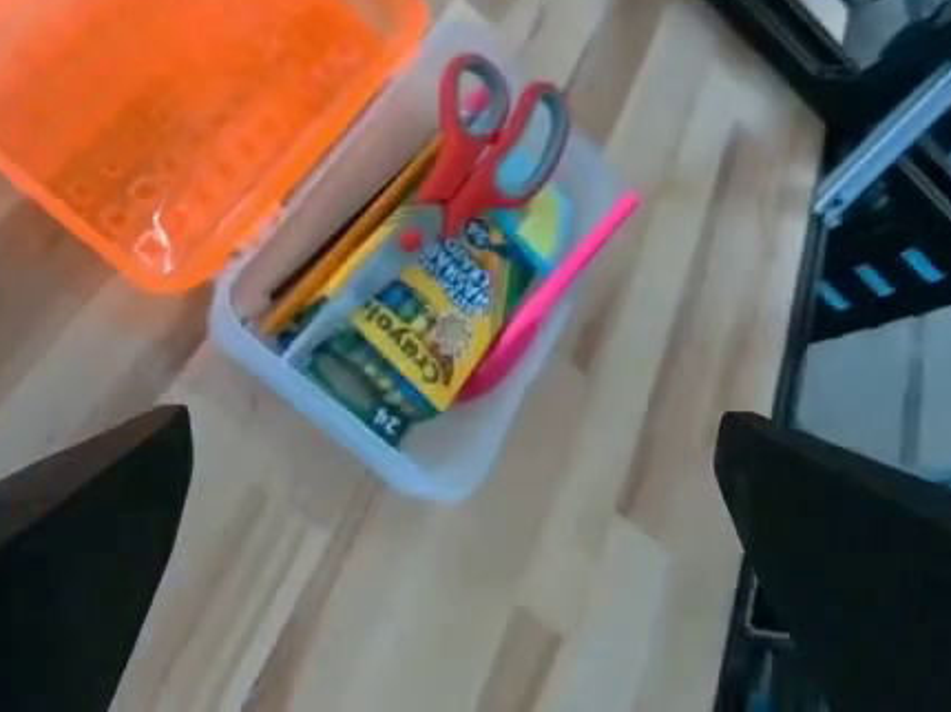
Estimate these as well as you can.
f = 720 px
<question>A person faces the camera. To push the pencil at (337, 273) toward the pink-red pen at (560, 275), which way should they slide it, their right or left? Answer in JSON.</question>
<answer>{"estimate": "left"}</answer>
<question>When shrinking the frame from the right edge only, which survives the crop longest, the pink-red pen at (560, 275) or the pencil at (337, 273)? Answer in JSON.</question>
<answer>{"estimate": "the pencil"}</answer>
